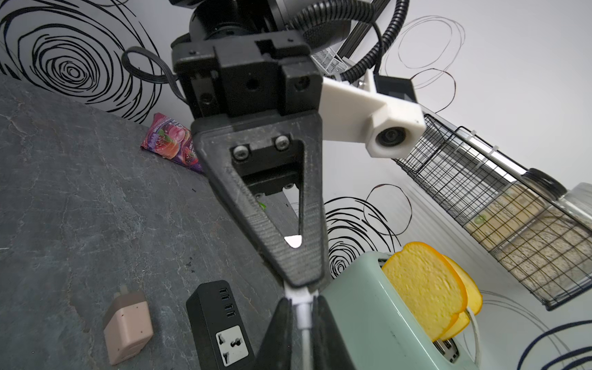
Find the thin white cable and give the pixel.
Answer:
(305, 342)

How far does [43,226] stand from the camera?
10.68 inches

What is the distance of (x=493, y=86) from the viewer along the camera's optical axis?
0.45 m

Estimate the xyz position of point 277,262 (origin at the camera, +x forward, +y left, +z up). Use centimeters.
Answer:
(9.8, 0.8, -3.0)

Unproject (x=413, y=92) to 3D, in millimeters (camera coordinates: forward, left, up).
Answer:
(145, -77, 56)

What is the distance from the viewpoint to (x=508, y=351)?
38.8 centimetres

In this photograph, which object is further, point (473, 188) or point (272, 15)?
point (473, 188)

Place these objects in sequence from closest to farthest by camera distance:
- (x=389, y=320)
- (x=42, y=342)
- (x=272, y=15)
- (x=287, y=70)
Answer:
1. (x=287, y=70)
2. (x=272, y=15)
3. (x=42, y=342)
4. (x=389, y=320)

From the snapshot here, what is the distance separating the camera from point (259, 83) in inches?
4.31

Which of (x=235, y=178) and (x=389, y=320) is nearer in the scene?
(x=235, y=178)

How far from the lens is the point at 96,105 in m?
0.52

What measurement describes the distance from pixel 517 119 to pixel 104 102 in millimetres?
863

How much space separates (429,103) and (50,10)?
30.50 inches

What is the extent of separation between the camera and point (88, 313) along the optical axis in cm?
24.5

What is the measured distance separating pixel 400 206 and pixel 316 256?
503 mm

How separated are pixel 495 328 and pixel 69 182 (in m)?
0.71

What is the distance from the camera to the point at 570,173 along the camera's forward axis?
364 millimetres

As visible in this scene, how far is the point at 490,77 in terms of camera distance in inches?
18.10
